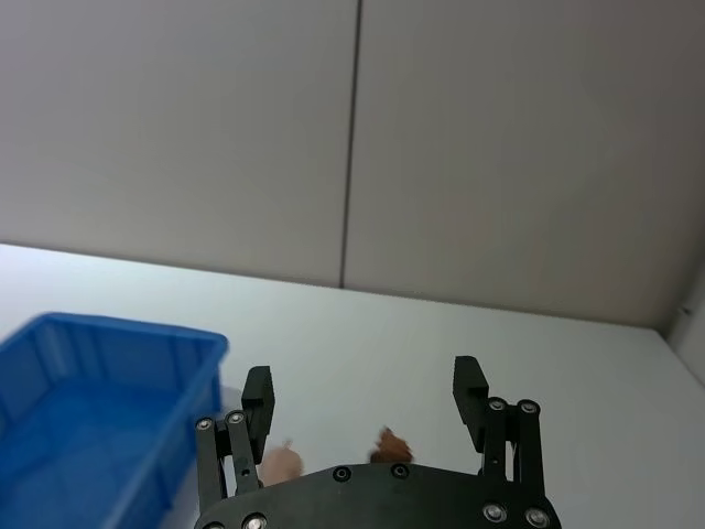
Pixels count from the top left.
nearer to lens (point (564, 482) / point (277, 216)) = point (564, 482)
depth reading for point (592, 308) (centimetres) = 55.5
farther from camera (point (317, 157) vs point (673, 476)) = point (317, 157)
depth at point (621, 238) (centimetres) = 50.6
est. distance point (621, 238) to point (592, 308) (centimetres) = 10.0
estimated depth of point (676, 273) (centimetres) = 51.3
